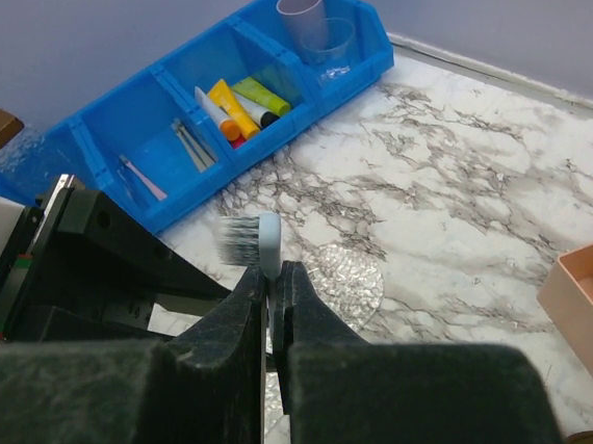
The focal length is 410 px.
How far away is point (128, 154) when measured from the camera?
71.2cm

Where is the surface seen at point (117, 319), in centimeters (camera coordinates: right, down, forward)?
(-8.3, 4.5, 18.9)

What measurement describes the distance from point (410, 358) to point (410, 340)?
1.429ft

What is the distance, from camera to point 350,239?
0.523 meters

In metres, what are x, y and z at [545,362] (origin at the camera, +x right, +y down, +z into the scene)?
(0.242, 0.136, 0.395)

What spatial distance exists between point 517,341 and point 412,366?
0.448m

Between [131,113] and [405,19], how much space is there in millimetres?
491

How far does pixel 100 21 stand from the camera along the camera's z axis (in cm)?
67.6

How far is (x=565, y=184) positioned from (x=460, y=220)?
0.133m

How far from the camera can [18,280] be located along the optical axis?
144mm

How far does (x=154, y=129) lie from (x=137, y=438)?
2.472 ft

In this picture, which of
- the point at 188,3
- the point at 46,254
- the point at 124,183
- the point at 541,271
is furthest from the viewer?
the point at 188,3

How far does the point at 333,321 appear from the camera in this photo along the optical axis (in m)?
0.089

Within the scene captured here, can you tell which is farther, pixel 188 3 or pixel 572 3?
pixel 188 3

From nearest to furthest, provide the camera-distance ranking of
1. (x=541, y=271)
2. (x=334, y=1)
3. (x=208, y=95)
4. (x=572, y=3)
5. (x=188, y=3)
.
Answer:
(x=541, y=271), (x=572, y=3), (x=334, y=1), (x=208, y=95), (x=188, y=3)

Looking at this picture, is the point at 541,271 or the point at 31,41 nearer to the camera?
the point at 541,271

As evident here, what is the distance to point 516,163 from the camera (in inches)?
20.56

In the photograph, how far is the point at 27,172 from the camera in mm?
572

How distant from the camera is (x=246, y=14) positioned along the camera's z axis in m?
0.687

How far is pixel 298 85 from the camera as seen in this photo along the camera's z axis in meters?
0.584

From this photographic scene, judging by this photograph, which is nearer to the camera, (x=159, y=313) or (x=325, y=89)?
(x=159, y=313)

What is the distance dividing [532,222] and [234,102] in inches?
18.31

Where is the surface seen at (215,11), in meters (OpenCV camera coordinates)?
(-0.160, -0.418, 0.803)
